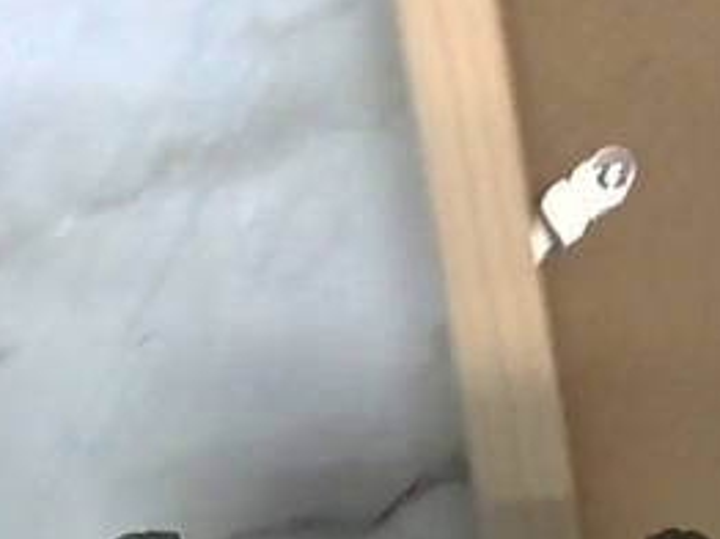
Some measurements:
What's the camera's distance to the spot at pixel 339,89?
1) 12.7in
2) 7.0in
3) 3.9in
4) 23.0in
2
What is the depth value of the spot at pixel 347,441?
1) 7.2in
2) 12.8in
1
Judge whether the spot at pixel 122,246 lies more than 10in away from the camera.
1) No
2) Yes
1
Along the viewing direction, how far away is the spot at pixel 512,281?
1) 3.0in
2) 9.3in
3) 4.3in
4) 6.4in
4
